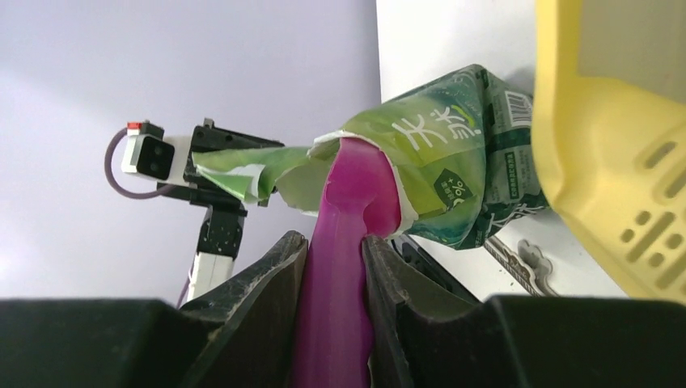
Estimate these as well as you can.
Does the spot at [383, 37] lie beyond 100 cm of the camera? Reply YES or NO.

NO

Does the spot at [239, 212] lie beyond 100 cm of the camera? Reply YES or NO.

NO

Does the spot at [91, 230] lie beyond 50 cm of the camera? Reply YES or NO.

YES

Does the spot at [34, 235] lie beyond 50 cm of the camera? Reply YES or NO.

YES

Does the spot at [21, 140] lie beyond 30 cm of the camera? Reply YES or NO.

YES

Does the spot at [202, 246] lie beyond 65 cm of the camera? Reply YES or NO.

NO

